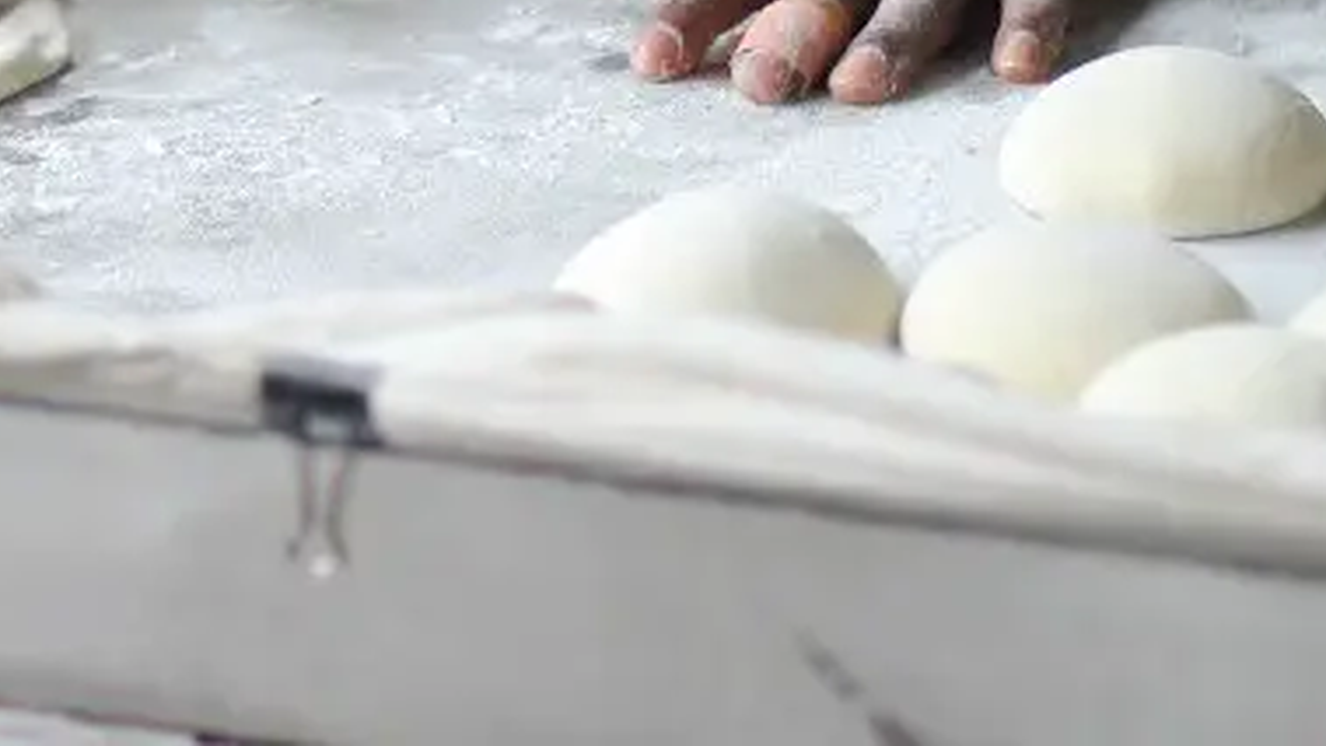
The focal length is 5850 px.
the metal clamp seen at (320, 450) real-world length ... 0.05 metres
the metal clamp seen at (320, 450) physical width ... 0.03 metres
